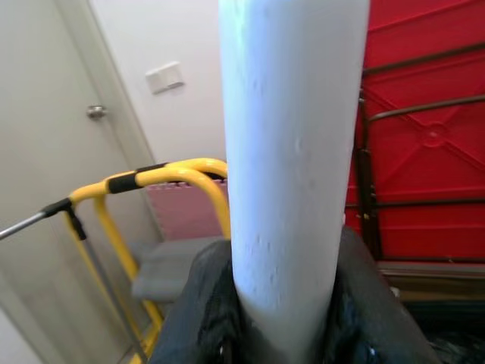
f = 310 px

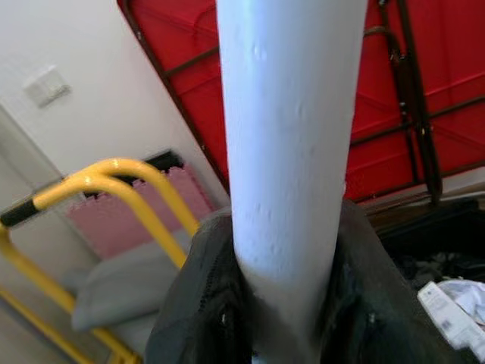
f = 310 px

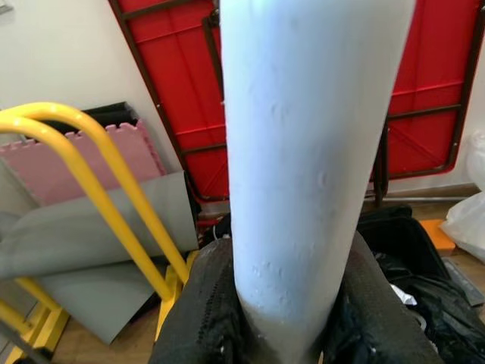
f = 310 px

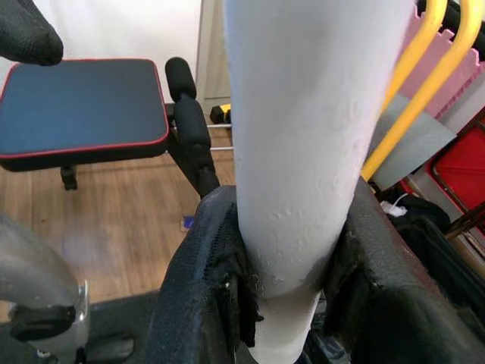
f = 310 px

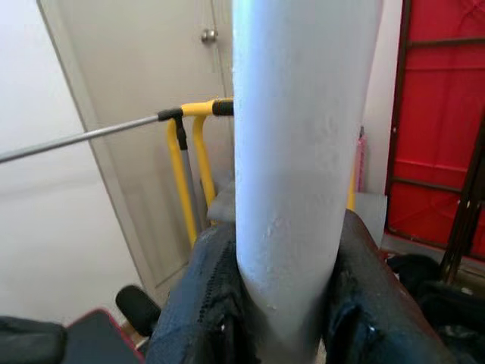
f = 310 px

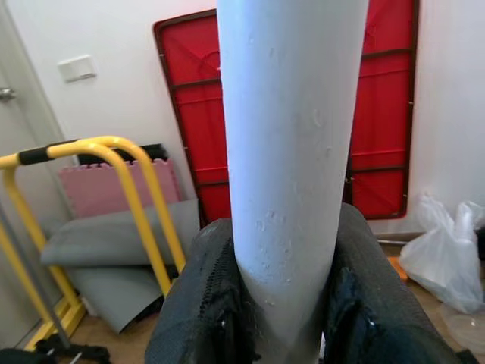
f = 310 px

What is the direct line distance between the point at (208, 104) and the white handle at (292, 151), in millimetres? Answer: 1067 mm
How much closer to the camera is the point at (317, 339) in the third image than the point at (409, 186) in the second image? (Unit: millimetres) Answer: 829 mm
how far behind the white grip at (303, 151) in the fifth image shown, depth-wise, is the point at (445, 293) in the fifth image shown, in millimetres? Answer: 675 mm
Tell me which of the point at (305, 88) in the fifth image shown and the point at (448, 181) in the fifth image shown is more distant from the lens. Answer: the point at (448, 181) in the fifth image shown
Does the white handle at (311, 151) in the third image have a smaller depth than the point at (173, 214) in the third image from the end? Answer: yes
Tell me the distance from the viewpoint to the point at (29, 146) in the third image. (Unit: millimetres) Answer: 975 mm
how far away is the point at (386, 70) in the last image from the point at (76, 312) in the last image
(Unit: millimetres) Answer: 1395 mm
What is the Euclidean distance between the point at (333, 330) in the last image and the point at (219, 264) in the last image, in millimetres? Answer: 27 mm
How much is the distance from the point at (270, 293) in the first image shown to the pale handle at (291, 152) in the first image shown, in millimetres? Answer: 29 mm
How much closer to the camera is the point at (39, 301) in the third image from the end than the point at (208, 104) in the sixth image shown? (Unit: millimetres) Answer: 662 mm
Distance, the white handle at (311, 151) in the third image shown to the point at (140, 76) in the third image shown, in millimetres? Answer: 919 mm
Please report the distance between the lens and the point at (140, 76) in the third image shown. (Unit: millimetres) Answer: 875 mm
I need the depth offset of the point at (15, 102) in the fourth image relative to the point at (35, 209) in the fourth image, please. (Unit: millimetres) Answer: -373 mm
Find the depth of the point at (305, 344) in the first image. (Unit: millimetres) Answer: 68 mm
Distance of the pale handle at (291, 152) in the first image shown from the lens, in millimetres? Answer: 56 mm
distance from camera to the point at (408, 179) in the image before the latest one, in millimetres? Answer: 915 mm
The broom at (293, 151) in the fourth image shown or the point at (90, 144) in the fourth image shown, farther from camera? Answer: the point at (90, 144) in the fourth image shown
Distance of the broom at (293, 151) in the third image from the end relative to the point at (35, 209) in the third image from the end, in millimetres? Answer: 1102 mm
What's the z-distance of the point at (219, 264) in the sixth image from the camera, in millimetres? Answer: 66 mm
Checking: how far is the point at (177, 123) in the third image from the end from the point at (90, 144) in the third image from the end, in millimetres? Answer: 186 mm
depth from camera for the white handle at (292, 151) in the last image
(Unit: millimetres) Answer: 55 mm
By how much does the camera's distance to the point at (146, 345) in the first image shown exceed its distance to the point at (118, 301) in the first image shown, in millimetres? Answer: 244 mm
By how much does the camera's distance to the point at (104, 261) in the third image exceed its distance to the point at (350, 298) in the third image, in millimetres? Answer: 803 mm
